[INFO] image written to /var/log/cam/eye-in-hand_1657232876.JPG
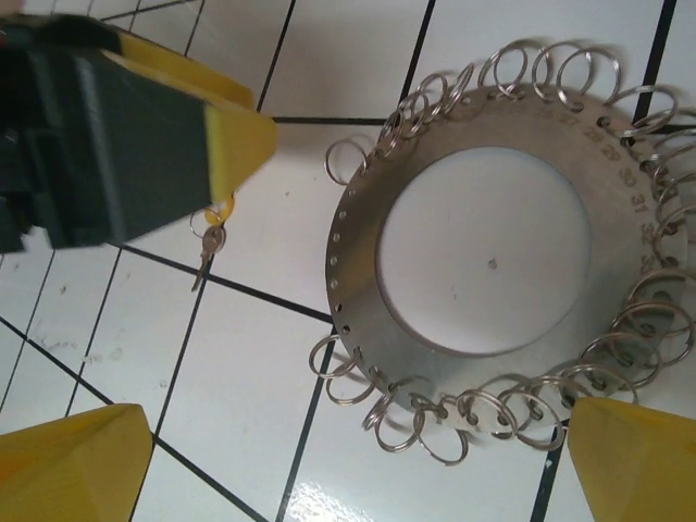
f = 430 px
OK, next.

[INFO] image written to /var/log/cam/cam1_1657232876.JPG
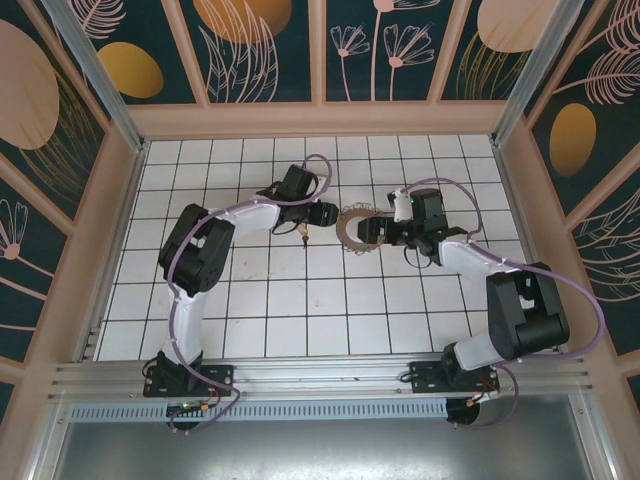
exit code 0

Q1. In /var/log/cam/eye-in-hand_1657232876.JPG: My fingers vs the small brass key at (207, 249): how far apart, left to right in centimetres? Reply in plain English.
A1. The left/right displacement of the small brass key at (207, 249) relative to the tool tip is 8.8 cm to the left.

